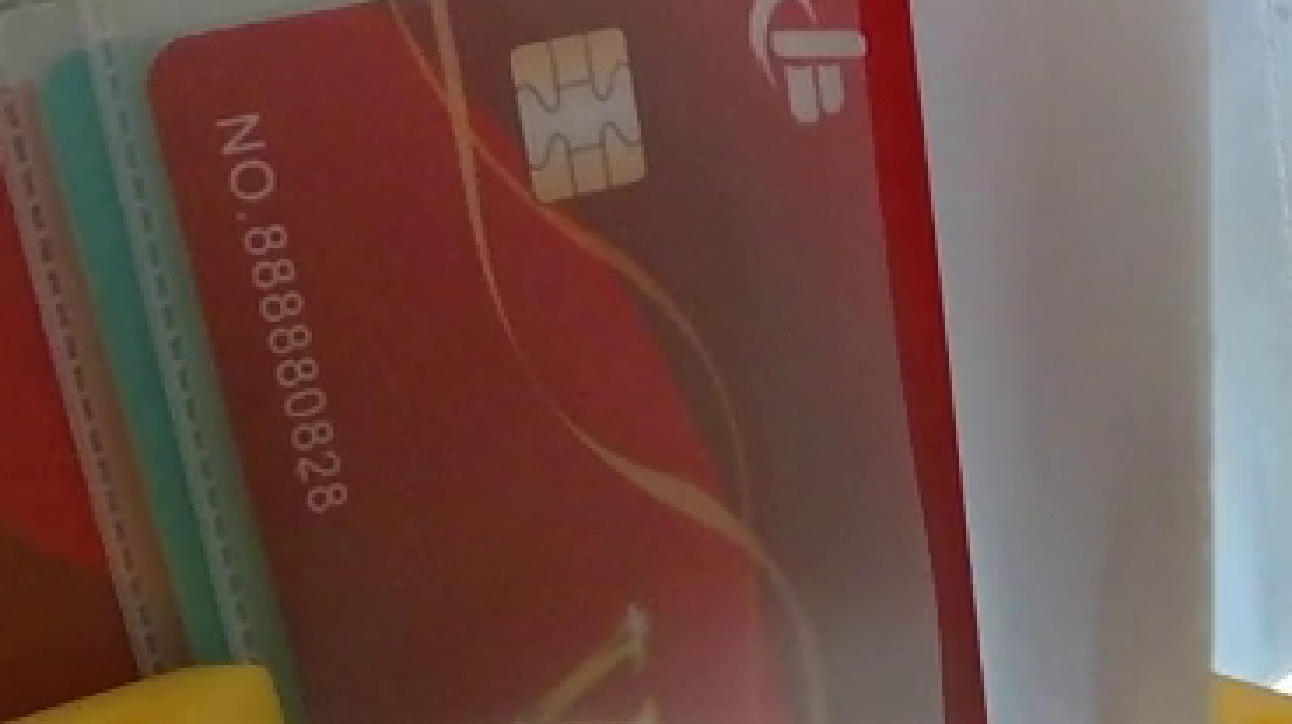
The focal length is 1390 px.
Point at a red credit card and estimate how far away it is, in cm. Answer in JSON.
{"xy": [565, 246], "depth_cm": 9.5}
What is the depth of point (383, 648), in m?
0.095
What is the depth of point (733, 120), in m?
0.100
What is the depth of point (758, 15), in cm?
10.0
